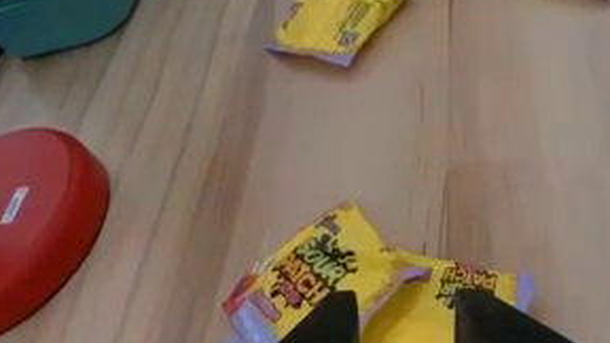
[request] Tell me by how much the point at (15, 106) is farther from the camera than the point at (223, 113).
[reply] Close to 10.6 centimetres.
[request] Depth to the point at (149, 45), please.
[reply] Roughly 51.2 centimetres from the viewpoint.
[request] Is the point at (106, 41) out past 30 centimetres from the camera? Yes or no?
[reply] Yes.
[request] please estimate depth for the point at (145, 303)
[reply] About 34.6 centimetres.
